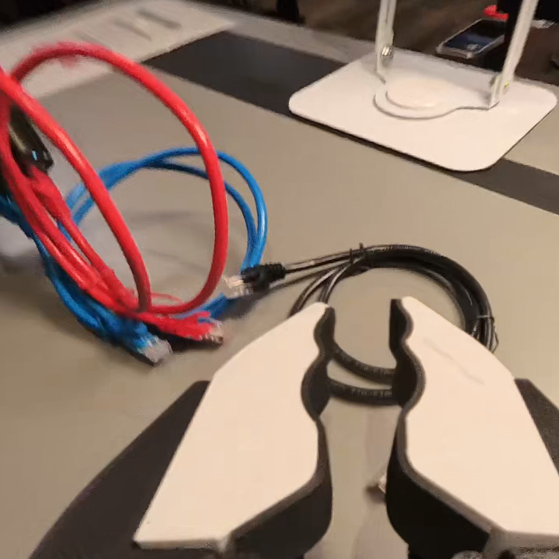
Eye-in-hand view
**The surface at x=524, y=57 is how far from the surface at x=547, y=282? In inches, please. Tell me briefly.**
I get 109.2 inches.

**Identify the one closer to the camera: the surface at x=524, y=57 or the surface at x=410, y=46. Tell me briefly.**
The surface at x=524, y=57, it seems.

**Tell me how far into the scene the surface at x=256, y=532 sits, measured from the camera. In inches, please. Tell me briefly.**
The camera is 2.5 inches from the surface at x=256, y=532.

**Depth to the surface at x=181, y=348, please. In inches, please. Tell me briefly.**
Around 10.5 inches.

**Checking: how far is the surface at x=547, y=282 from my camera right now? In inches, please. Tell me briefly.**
It's roughly 9.5 inches from the lens.

